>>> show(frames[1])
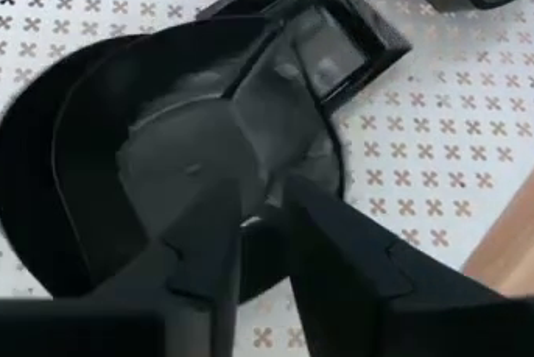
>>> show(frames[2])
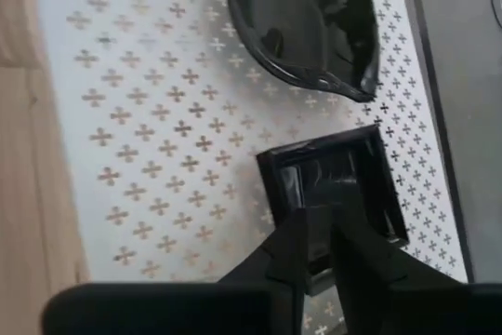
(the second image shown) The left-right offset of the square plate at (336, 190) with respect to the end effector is 1.2cm right.
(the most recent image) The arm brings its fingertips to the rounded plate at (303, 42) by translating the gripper 0.4cm left, 6.2cm up and 7.1cm forward.
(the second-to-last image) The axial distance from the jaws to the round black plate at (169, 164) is 5.2cm.
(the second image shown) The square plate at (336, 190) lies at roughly 14.9cm from the camera.
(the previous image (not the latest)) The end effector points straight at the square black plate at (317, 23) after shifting 3.0cm right and 1.8cm up.
